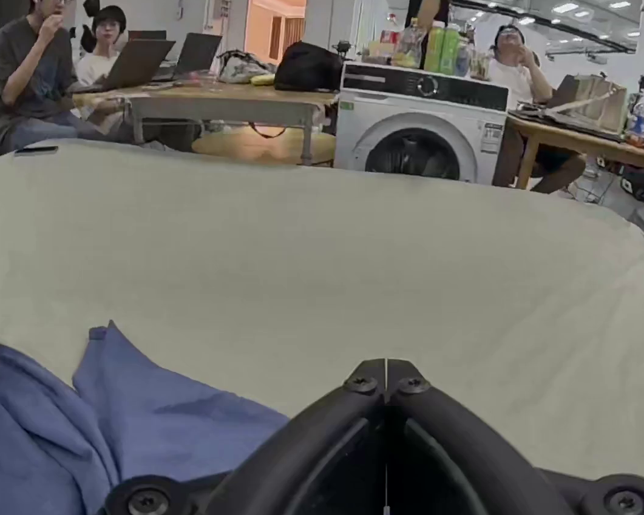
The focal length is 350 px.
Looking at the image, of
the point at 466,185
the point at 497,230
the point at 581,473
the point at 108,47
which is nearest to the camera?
the point at 581,473

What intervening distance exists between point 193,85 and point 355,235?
920 mm

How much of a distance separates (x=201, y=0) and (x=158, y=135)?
487.6 cm

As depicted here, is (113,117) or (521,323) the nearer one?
(521,323)

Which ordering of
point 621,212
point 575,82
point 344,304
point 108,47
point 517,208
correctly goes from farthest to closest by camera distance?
point 621,212
point 108,47
point 575,82
point 517,208
point 344,304

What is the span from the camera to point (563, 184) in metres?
1.613

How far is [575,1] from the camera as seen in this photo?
4808mm

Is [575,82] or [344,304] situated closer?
[344,304]

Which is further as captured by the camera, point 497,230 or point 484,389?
point 497,230

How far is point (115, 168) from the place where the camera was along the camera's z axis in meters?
0.791

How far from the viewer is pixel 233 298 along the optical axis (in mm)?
404

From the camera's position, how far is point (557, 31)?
17.527 feet

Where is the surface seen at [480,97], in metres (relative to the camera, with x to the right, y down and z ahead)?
(0.513, -0.526, 0.967)

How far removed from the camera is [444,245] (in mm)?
535

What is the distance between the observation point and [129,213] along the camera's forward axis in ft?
1.898

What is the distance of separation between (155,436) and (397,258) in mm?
386

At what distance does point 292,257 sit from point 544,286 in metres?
0.371

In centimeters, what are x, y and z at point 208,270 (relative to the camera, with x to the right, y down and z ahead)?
(-15.1, 1.9, 44.9)

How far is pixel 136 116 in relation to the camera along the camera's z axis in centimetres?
126.4

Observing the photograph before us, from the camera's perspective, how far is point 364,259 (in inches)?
19.40

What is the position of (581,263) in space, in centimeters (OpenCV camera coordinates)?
(44.7, 2.4, 48.7)

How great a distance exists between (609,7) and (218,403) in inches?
358.79

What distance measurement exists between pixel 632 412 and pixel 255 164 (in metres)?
0.910
